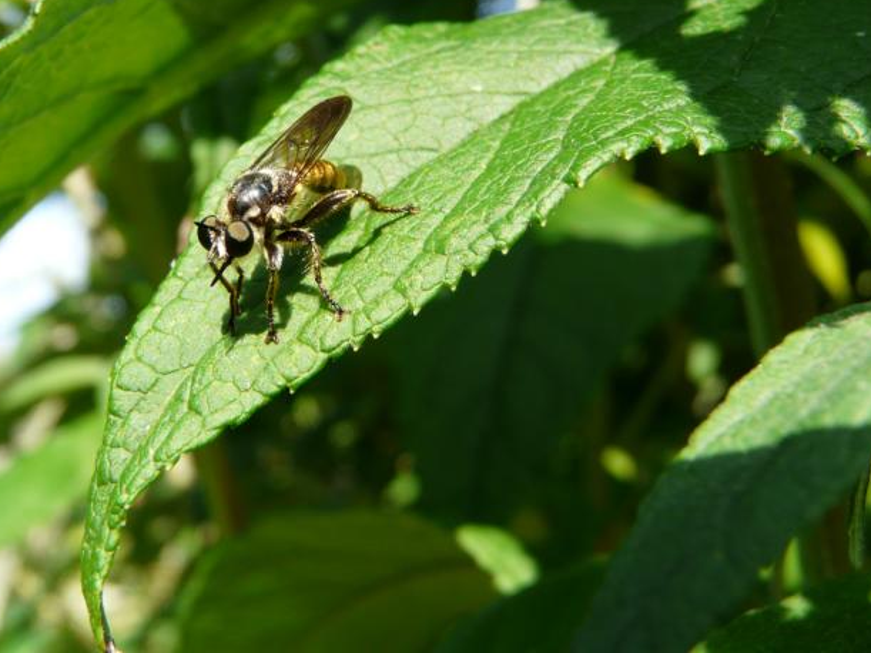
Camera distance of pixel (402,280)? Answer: 4.8 inches
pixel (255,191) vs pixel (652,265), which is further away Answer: pixel (652,265)
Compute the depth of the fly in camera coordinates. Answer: 6.2 inches
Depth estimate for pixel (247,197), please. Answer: 6.1 inches
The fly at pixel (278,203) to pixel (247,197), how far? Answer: 0.1 inches
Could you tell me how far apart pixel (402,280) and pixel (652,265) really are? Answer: 2.8 inches
